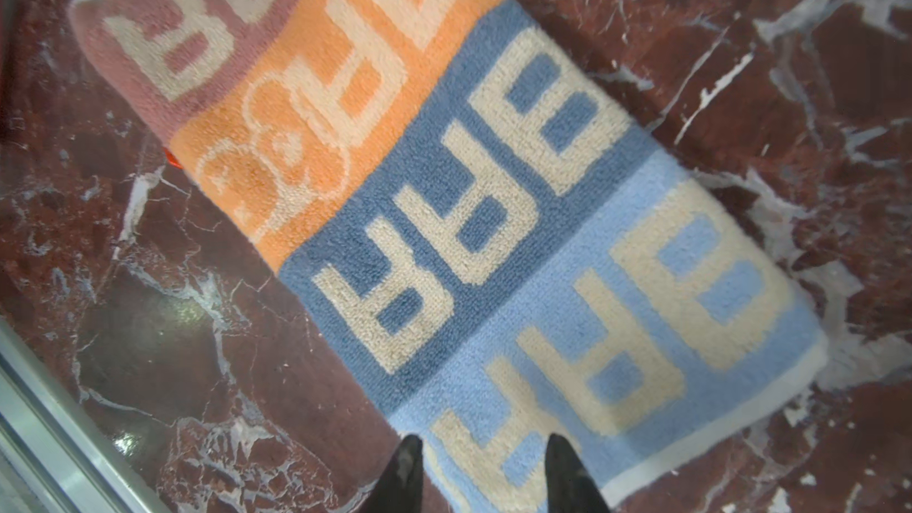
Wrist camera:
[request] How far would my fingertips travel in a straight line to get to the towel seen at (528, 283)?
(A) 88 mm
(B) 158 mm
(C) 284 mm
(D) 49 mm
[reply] D
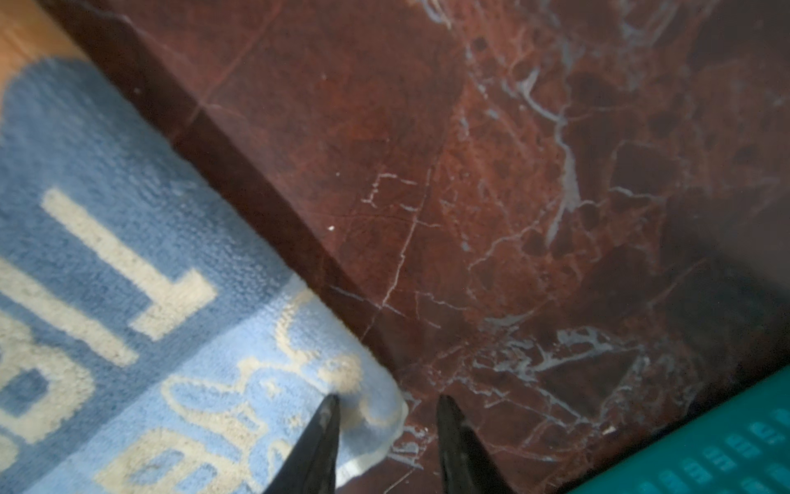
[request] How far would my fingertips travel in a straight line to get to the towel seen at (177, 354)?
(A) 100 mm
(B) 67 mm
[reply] B
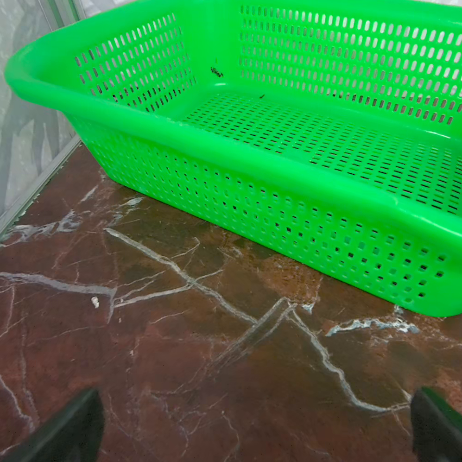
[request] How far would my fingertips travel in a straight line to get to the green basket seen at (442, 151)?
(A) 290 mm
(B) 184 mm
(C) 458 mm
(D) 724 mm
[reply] A
